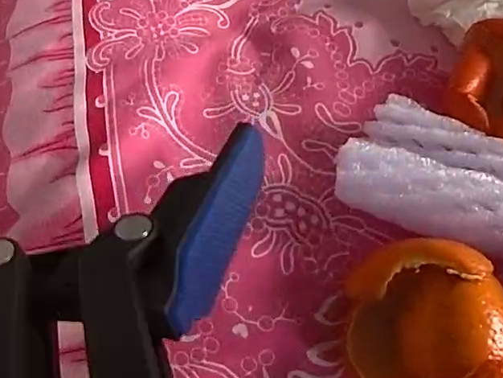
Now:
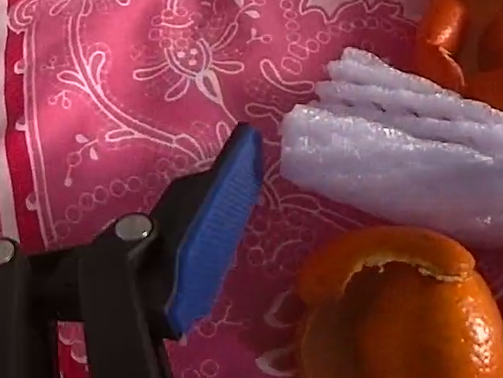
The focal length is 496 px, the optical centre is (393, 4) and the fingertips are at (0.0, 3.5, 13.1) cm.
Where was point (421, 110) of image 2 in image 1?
[452, 145]
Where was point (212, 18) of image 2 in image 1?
[272, 67]
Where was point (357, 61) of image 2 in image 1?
[399, 105]
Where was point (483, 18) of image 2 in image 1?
out of view
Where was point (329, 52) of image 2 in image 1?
[374, 98]
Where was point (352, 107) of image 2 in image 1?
[394, 142]
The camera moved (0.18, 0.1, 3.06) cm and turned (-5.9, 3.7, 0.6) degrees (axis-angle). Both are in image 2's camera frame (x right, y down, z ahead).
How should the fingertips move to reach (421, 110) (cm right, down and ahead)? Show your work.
Same point in image 1: (452, 145)
Lens distortion: too large to triangulate
Depth ≈ 13.6 cm
Right of the camera = (x - centre x) · depth / focal length = (421 - 393) · 13.6 / 496 = 0.8 cm
Down from the camera = (y - centre y) · depth / focal length = (110 - 4) · 13.6 / 496 = 2.9 cm
From the fingertips = (right, down, depth) - fingertips = (0.8, 2.9, 13.6) - (0.0, 3.5, 13.1) = (0.8, -0.6, 0.5) cm
Would the fingertips close on that exact spot? maybe
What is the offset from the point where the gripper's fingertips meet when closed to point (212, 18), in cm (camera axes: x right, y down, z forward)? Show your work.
Same point in image 1: (272, 67)
Lens distortion: too large to triangulate
Depth ≈ 17.4 cm
Right of the camera ≈ -6.7 cm
Down from the camera ≈ 0.5 cm
From the fingertips = (right, down, depth) - fingertips = (-6.7, 0.5, 17.4) - (0.0, 3.5, 13.1) = (-6.7, -3.0, 4.3) cm
Would the fingertips close on that exact spot? no
